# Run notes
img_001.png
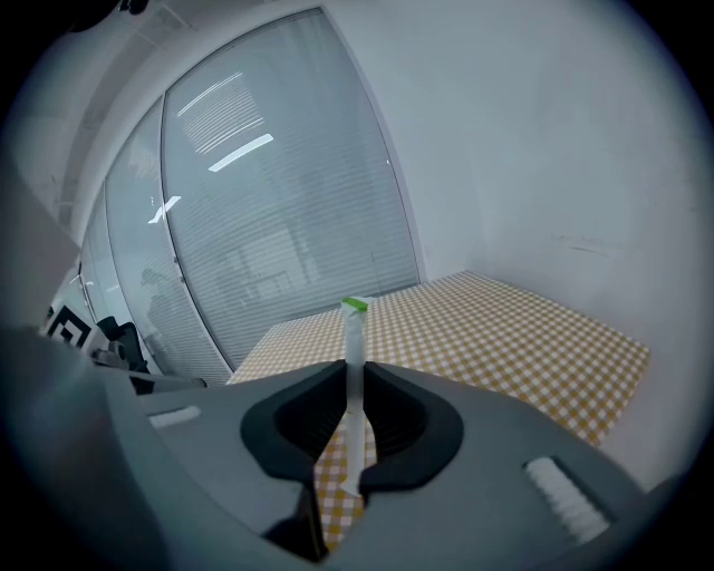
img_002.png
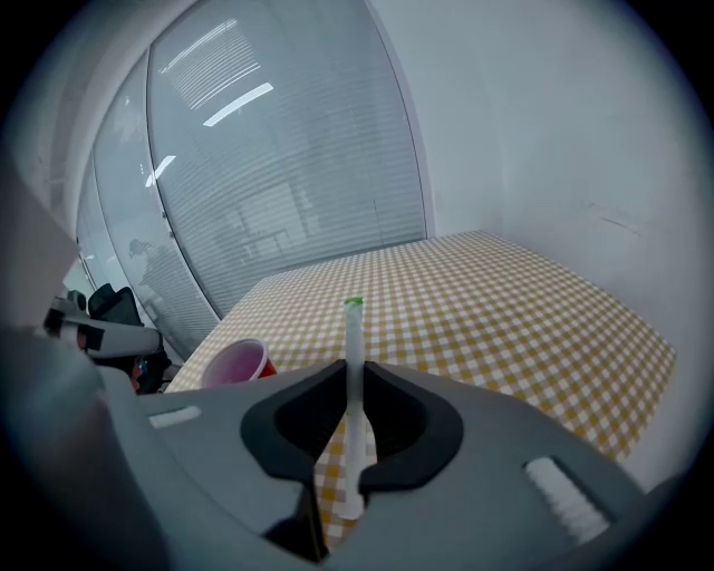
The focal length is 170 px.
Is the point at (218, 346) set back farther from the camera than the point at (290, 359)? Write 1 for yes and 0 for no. 1
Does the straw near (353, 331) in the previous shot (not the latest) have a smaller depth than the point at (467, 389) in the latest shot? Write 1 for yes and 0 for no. 0
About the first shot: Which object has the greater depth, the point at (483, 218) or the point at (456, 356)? the point at (483, 218)
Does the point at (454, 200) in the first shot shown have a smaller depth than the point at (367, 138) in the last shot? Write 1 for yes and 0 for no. 0
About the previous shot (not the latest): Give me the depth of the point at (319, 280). about 62cm
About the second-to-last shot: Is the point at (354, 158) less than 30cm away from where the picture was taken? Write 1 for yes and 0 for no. 0
